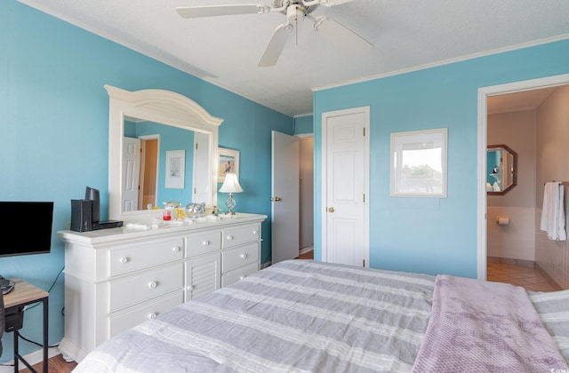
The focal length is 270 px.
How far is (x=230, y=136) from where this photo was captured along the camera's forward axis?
11.3ft

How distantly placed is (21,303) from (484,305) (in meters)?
2.26

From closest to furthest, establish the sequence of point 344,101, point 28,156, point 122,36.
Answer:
point 28,156
point 122,36
point 344,101

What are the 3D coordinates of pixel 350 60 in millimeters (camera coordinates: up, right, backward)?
(1230, 648, -2680)

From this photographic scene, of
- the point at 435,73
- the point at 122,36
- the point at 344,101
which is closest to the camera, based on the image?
the point at 122,36

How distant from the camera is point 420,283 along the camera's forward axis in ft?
4.93

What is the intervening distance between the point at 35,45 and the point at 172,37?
89 centimetres

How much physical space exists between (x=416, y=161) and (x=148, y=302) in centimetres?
274

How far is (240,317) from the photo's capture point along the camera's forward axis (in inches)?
43.8

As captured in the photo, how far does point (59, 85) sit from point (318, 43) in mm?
1988

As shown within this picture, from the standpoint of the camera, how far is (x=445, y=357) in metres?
0.81

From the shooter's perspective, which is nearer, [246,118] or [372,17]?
[372,17]

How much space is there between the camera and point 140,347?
0.90 metres

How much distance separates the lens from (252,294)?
135 centimetres

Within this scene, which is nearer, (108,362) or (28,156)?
(108,362)

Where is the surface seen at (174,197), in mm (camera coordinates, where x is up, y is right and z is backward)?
(-110, -1086, -2711)

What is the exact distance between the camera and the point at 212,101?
322cm

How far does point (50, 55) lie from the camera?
1.90m

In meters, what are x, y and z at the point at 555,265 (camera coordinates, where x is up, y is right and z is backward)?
(-0.92, 3.16, -3.20)

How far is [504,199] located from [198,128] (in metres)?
4.61

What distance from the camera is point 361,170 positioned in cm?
314

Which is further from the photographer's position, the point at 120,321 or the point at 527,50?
the point at 527,50

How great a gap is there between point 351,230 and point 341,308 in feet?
6.77
